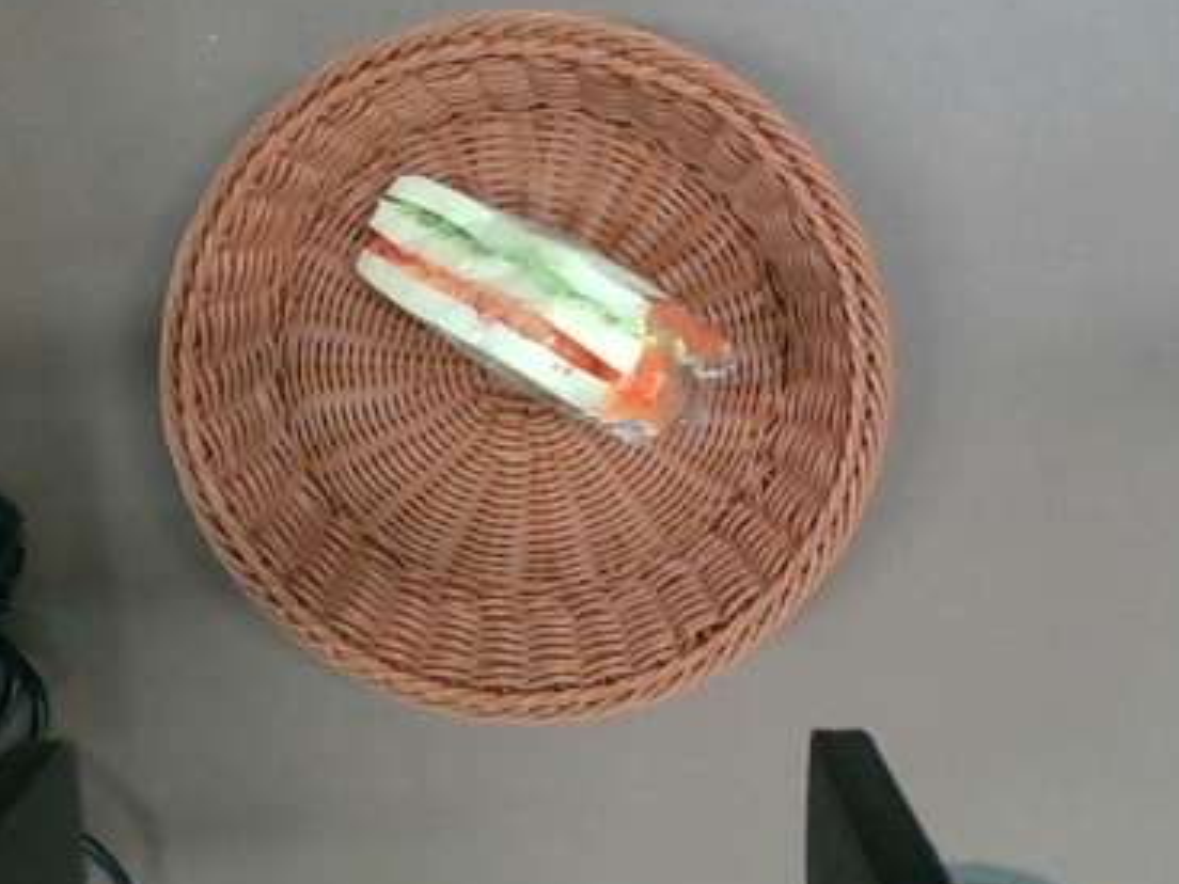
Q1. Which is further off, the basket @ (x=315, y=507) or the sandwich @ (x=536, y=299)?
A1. basket

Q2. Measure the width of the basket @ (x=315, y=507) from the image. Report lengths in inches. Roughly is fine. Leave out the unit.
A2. 11

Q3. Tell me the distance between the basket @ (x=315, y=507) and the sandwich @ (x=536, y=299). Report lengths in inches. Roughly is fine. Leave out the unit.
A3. 7

